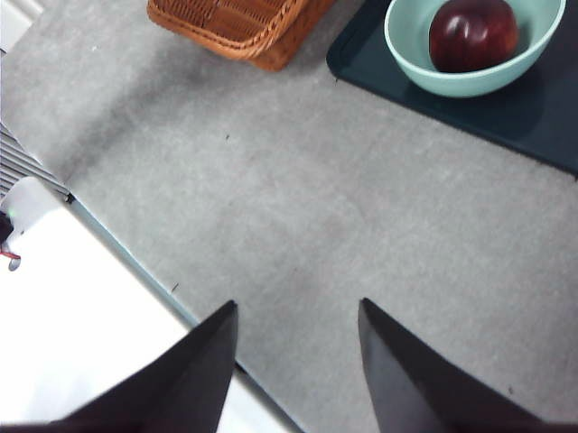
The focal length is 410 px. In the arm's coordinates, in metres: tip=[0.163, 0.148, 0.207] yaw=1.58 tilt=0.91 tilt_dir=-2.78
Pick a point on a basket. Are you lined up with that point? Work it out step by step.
Basket: at (233, 26)
Going straight down, the gripper lands at: (405, 372)
Offset right in the image ≈ -0.145 m
Offset up in the image ≈ 0.368 m
Image right, in the arm's axes = (cos(yaw), sin(yaw)) = (cos(1.58), sin(1.58)) = (-0.009, 1.000)
Image up, in the arm's axes = (-sin(yaw), cos(yaw)) = (-1.000, -0.009)
Move = offset right × image right + offset up × image up = -0.145 × (-0.009, 1.000) + 0.368 × (-1.000, -0.009) = (-0.367, -0.148) m
Target = tip + move = (0.163, 0.148) + (-0.367, -0.148) = (-0.204, 0.000) m
Distance to move = √((-0.367)² + (-0.148)²) = 0.396 m
Lined up (within 0.02 m)? 0.396 ≥ 0.02, so no
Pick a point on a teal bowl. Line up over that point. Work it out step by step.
Teal bowl: at (410, 17)
Going straight down, the gripper lands at: (405, 372)
Offset right in the image ≈ 0.042 m
Offset up in the image ≈ 0.270 m
Image right, in the arm's axes = (cos(yaw), sin(yaw)) = (cos(1.58), sin(1.58)) = (-0.009, 1.000)
Image up, in the arm's axes = (-sin(yaw), cos(yaw)) = (-1.000, -0.009)
Move = offset right × image right + offset up × image up = 0.042 × (-0.009, 1.000) + 0.270 × (-1.000, -0.009) = (-0.270, 0.040) m
Target = tip + move = (0.163, 0.148) + (-0.270, 0.040) = (-0.107, 0.188) m
Distance to move = √((-0.270)² + 0.040²) = 0.273 m
Lined up already (within 0.02 m)? 0.273 ≥ 0.02, so no
